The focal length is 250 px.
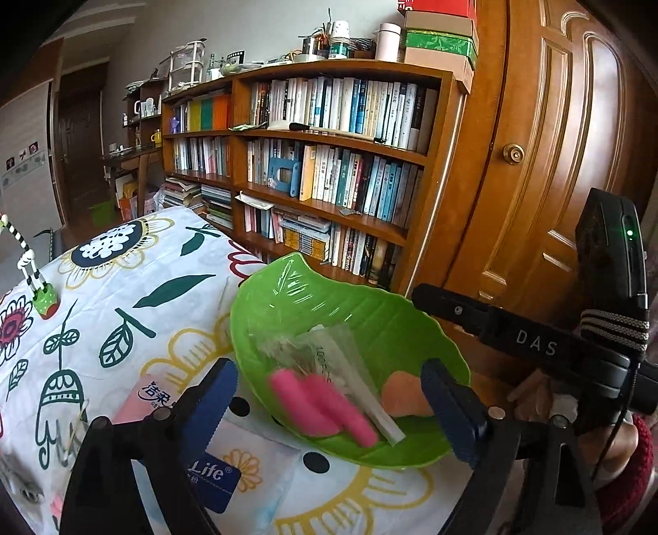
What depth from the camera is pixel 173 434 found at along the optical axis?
6.0 centimetres

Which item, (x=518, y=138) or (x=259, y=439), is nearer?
(x=259, y=439)

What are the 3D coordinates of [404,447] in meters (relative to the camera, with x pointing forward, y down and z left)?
(0.156, 0.116, -0.055)

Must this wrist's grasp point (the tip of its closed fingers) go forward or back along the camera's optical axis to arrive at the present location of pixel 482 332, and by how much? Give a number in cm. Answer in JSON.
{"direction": "back", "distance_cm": 2.6}

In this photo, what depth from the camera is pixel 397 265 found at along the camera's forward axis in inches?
32.87

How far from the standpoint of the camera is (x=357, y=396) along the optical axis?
19.2 cm

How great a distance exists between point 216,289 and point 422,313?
23.2 centimetres

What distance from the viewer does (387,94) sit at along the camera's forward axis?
57.4 centimetres

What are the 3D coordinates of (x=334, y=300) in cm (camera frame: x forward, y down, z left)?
(27.4, 1.2, -0.4)

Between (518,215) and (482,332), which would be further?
(518,215)

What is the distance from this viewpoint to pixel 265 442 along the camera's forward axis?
125 mm

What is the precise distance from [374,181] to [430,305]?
704mm

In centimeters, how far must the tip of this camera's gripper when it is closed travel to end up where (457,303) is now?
8.0

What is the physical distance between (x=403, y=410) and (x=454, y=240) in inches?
31.97

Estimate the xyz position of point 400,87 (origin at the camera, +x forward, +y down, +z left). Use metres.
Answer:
(0.541, -0.584, -0.202)

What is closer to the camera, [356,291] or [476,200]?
[356,291]

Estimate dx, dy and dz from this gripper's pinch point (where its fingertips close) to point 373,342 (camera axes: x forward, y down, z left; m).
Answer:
(0.120, 0.018, -0.043)

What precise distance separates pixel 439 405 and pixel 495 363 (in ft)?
3.938

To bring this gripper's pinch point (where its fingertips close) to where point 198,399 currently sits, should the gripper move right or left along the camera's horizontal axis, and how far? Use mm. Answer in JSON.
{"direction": "left", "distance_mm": 48}

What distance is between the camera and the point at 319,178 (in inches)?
33.15

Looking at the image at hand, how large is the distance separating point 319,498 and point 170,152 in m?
1.801

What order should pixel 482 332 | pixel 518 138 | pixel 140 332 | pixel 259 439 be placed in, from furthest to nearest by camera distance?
pixel 518 138
pixel 140 332
pixel 259 439
pixel 482 332

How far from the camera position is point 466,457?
6.2cm

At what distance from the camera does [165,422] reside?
0.063 m

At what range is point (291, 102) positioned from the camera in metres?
0.732

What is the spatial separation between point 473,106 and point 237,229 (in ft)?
3.680

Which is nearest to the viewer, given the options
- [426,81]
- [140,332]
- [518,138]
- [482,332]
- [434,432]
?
[482,332]
